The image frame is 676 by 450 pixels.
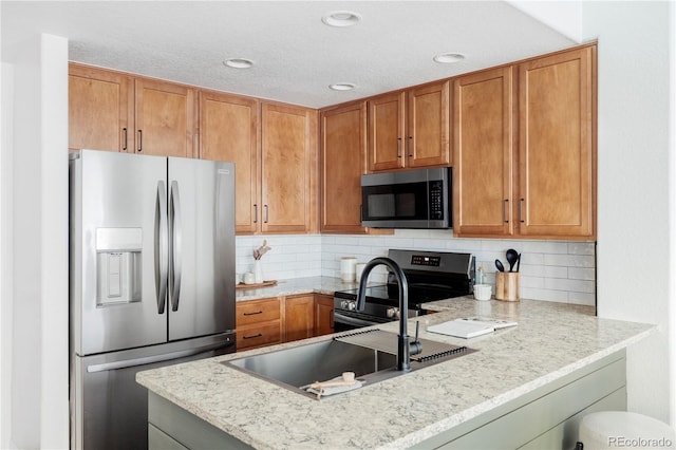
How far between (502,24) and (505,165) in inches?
34.3

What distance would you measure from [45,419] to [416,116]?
2766 mm

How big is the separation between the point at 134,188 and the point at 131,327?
2.41 feet

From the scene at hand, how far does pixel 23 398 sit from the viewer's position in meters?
2.97

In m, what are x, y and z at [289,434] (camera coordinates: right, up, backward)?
(-0.11, -0.50, -1.22)

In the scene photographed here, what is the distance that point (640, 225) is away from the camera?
2420 mm

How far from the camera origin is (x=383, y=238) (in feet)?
13.5

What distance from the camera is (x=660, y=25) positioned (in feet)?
7.69

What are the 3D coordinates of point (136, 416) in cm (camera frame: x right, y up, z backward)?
(-106, -101, -271)

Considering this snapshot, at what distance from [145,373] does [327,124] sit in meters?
2.82

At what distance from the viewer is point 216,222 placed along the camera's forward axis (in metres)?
3.07

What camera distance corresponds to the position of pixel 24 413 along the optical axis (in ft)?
9.82

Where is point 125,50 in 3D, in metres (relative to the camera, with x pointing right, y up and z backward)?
(-1.12, 0.92, -2.72)

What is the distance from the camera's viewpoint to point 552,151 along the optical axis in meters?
2.78

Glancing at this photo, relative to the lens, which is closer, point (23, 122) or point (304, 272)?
point (23, 122)

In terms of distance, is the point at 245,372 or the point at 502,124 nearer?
the point at 245,372

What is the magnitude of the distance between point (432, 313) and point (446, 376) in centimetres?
135

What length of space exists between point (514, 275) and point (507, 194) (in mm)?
494

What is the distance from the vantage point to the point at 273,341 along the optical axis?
11.7 ft

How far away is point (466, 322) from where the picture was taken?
7.88 ft

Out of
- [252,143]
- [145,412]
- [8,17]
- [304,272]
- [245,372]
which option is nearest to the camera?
[245,372]

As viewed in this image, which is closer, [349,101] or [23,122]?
[23,122]

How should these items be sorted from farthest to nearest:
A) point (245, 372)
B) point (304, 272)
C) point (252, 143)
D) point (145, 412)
point (304, 272)
point (252, 143)
point (145, 412)
point (245, 372)
